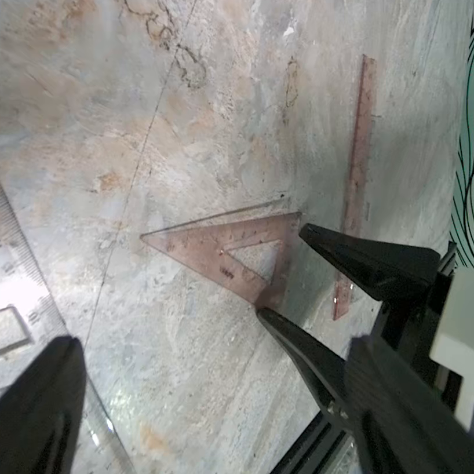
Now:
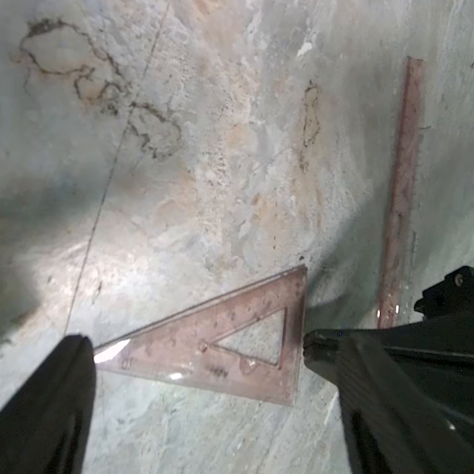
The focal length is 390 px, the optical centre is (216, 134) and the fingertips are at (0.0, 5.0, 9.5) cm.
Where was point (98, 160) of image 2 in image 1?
[156, 79]
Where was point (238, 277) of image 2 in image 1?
[237, 195]
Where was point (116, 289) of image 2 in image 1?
[160, 176]
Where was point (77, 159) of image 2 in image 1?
[144, 75]
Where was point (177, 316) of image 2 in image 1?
[205, 222]
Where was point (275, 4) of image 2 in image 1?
out of view
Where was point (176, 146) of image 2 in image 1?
[202, 82]
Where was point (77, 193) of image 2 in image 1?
[142, 99]
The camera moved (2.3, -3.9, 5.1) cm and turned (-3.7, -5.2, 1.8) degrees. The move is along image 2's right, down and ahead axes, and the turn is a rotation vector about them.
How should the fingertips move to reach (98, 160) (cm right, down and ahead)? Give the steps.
Same point in image 1: (156, 79)
Lens distortion: small
With the camera's turn undone = (156, 79) rotated by (3.7, 5.2, -1.8) degrees = (189, 55)
Shift in y = 55 - 160 = -105 px
Pixels from centre = 55 - 134 = -79 px
Depth = (focal length * move down - pixels from centre * move ahead) / shift = (390 * (-3.9) - (-79) * 5.1) / (-105) = (-1521 - (-402.9)) / (-105) = -1118.1 / (-105) = 10.6 cm
Right of the camera = (x - centre x) * depth / focal length = (98 - 216) * 10.6 / 390 = -3.2 cm
Down from the camera = (y - centre y) * depth / focal length = (160 - 134) * 10.6 / 390 = 0.7 cm
Offset = (right, down, depth) - fingertips = (-3.2, 0.7, 10.6) - (0.0, 5.0, 9.5) = (-3.2, -4.3, 1.1) cm
Between the fingers? no
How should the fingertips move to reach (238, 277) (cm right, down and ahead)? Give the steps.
Same point in image 1: (237, 195)
Lens distortion: small
With the camera's turn undone = (237, 195) rotated by (3.7, 5.2, -1.8) degrees = (274, 169)
Shift in y = 169 - 277 = -108 px
Pixels from centre = 169 - 134 = 35 px
Depth = (focal length * move down - pixels from centre * move ahead) / shift = (390 * (-3.9) - 35 * 5.1) / (-108) = (-1521 - 178.5) / (-108) = -1699.5 / (-108) = 15.7 cm
Right of the camera ≈ 0.9 cm
Down from the camera ≈ 5.4 cm
Offset = (right, down, depth) - fingertips = (0.9, 5.4, 15.7) - (0.0, 5.0, 9.5) = (0.9, 0.4, 6.2) cm
Between the fingers? no
